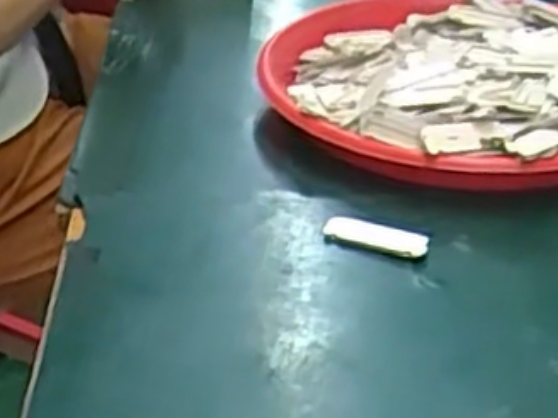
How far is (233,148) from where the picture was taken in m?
0.70

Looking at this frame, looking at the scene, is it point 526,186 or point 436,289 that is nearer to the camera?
point 436,289

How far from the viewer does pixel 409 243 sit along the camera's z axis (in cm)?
57.7

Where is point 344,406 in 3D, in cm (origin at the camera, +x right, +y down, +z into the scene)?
(3.0, 9.0, 47.4)

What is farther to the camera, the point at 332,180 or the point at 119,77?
the point at 119,77

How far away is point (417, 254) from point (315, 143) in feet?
0.39

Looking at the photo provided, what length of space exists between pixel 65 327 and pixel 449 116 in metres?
0.26

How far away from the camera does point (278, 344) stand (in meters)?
0.51

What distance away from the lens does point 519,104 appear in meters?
0.63

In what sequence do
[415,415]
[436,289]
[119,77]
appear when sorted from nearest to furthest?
[415,415]
[436,289]
[119,77]

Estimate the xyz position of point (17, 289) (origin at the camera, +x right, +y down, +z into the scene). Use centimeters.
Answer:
(-24.4, 7.6, 102.4)

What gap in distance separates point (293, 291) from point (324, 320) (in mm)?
29

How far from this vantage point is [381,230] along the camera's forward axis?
0.59m

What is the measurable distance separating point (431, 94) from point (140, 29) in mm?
336

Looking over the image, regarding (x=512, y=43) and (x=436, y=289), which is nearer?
(x=436, y=289)

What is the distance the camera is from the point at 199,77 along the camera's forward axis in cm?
83.1

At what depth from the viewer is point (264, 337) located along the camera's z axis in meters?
0.52

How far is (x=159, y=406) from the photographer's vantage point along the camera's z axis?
483 mm

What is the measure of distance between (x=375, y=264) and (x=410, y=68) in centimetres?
19.5

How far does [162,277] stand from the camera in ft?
1.86

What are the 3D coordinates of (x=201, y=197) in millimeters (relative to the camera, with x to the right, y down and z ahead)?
(-46, -7, 637)

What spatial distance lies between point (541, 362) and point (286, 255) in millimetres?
154

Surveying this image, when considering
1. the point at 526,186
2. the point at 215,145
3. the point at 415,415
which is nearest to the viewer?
the point at 415,415
